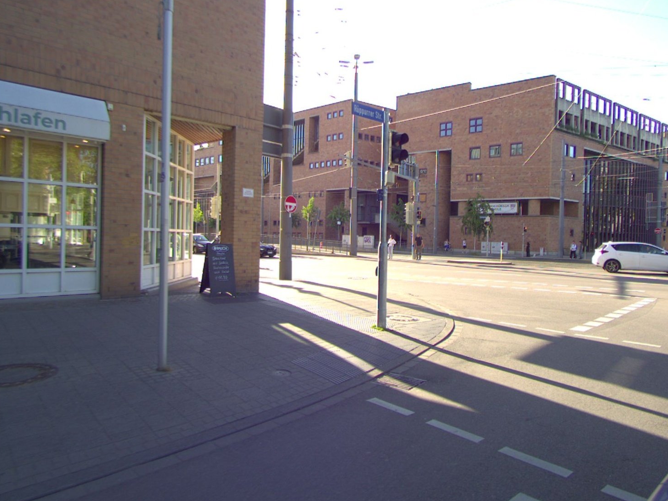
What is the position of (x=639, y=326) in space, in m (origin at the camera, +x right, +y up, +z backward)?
(5.44, -1.30, -8.18)

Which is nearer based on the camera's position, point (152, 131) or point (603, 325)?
point (603, 325)

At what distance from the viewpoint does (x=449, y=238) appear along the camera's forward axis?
6283 cm

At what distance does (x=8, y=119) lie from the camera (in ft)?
24.3

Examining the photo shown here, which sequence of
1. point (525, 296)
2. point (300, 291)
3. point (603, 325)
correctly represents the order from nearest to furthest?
point (603, 325) < point (300, 291) < point (525, 296)

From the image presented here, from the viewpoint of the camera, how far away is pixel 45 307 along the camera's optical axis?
7520 mm

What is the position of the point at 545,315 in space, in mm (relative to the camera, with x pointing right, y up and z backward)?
(4316, -1273, -9361)

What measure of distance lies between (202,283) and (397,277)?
9.04m

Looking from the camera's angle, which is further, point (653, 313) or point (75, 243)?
point (653, 313)

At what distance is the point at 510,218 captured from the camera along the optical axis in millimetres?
55136

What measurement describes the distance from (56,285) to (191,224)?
4.56 metres

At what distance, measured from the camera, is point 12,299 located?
788 cm

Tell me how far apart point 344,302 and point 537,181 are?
50062 millimetres

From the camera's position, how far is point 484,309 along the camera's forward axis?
10044 mm

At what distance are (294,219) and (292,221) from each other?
412 cm

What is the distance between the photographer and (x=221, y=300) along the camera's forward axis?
9472 millimetres

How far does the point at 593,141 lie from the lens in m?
57.4

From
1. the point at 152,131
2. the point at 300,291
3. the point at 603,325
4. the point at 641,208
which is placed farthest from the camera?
the point at 641,208

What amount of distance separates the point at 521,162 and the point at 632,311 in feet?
159

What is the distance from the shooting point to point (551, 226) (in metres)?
52.4

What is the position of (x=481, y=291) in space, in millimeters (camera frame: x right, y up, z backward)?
(4400, -1156, -13574)

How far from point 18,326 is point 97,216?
303 cm
